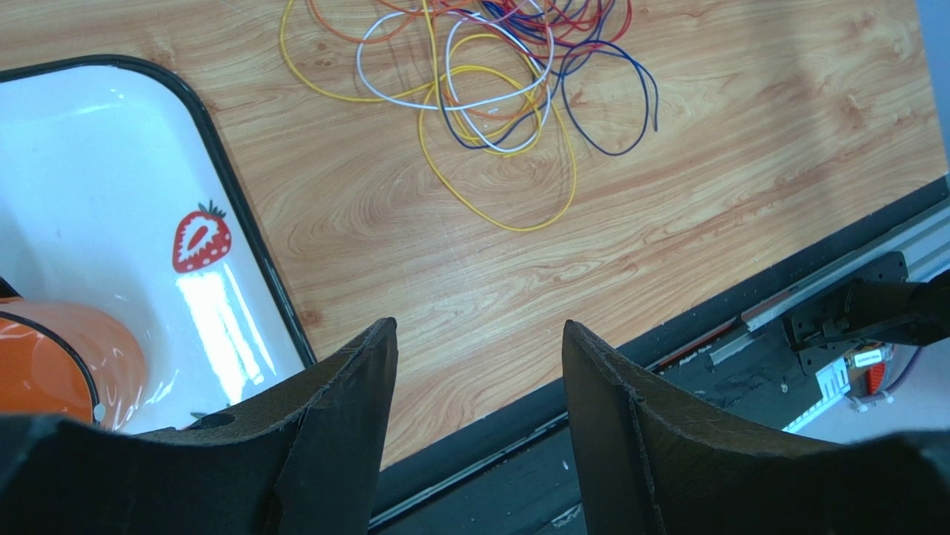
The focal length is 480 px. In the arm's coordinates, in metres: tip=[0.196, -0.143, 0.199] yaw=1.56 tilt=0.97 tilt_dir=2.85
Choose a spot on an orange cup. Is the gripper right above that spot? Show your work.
Orange cup: at (56, 368)
Spot straight below the gripper: (376, 310)
Error right in the picture ~ -0.142 m
Error up in the picture ~ -0.019 m
Picture right, in the arm's axes = (cos(yaw), sin(yaw)) = (cos(1.56), sin(1.56)) = (0.011, 1.000)
Picture up, in the arm's axes = (-sin(yaw), cos(yaw)) = (-1.000, 0.011)
Move = error right * picture right + error up * picture up = -0.142 * (0.011, 1.000) + (-0.019) * (-1.000, 0.011) = (0.017, -0.142) m
Goal = tip + move = (0.196, -0.143) + (0.017, -0.142) = (0.213, -0.285) m
Length of the move = sqrt(0.017**2 + (-0.142)**2) = 0.143 m
Lined up (within 0.02 m)? 0.143 >= 0.02, so no
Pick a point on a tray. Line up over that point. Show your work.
Tray: at (112, 157)
Spot straight below the gripper: (376, 310)
Error right in the picture ~ -0.151 m
Error up in the picture ~ 0.087 m
Picture right, in the arm's axes = (cos(yaw), sin(yaw)) = (cos(1.56), sin(1.56)) = (0.011, 1.000)
Picture up, in the arm's axes = (-sin(yaw), cos(yaw)) = (-1.000, 0.011)
Move = error right * picture right + error up * picture up = -0.151 * (0.011, 1.000) + 0.087 * (-1.000, 0.011) = (-0.089, -0.150) m
Goal = tip + move = (0.196, -0.143) + (-0.089, -0.150) = (0.107, -0.293) m
Length of the move = sqrt((-0.089)**2 + (-0.150)**2) = 0.174 m
Lined up to begin with (within 0.02 m)? 0.174 >= 0.02, so no
